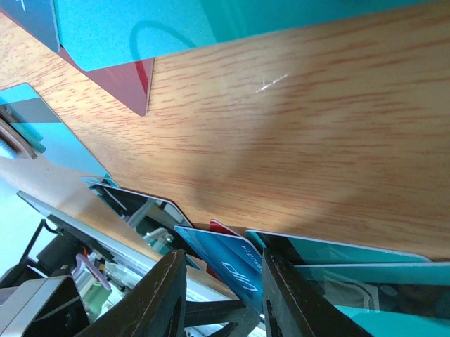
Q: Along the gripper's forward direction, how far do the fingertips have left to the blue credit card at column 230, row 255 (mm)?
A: 16
